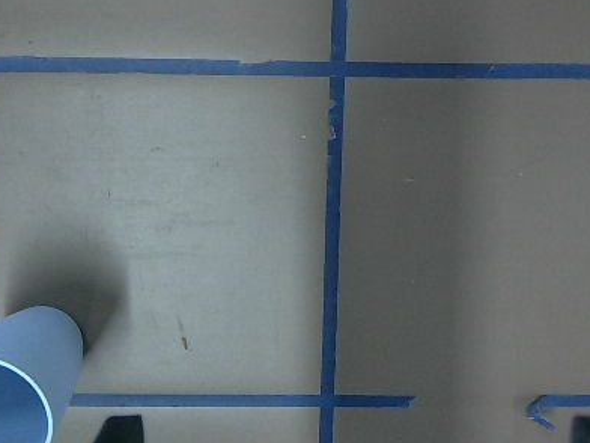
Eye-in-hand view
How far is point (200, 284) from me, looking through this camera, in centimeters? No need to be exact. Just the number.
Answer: 49
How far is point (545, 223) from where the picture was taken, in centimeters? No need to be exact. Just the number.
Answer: 48
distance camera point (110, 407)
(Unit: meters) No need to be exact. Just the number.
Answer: 0.52
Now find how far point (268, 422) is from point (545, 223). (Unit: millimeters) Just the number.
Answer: 245
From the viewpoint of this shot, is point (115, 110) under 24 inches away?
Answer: Yep
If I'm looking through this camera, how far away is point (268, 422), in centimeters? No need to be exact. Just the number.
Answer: 52
